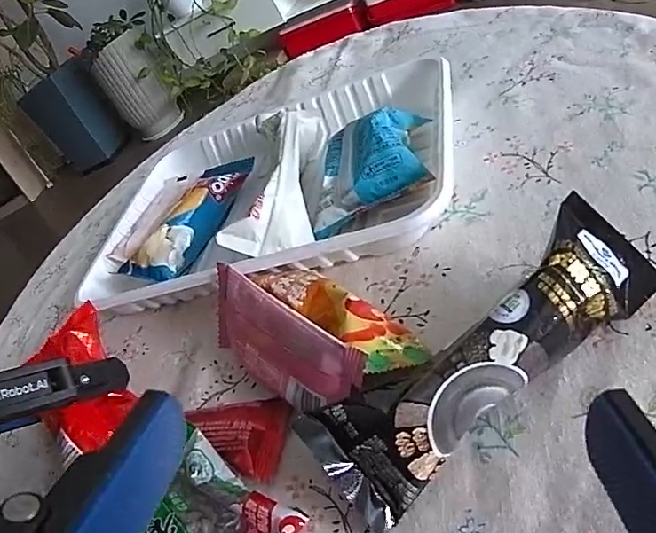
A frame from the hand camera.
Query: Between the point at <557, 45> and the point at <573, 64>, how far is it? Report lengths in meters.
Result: The distance is about 0.040 m.
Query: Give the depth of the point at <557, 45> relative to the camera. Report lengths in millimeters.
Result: It's 365 mm away.
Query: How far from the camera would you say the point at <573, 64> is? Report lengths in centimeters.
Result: About 33.5 cm.
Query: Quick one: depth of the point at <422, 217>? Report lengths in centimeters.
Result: Close to 24.4 cm.
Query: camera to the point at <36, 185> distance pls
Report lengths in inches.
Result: Roughly 110.4 in from the viewpoint.
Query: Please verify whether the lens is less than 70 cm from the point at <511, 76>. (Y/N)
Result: Y
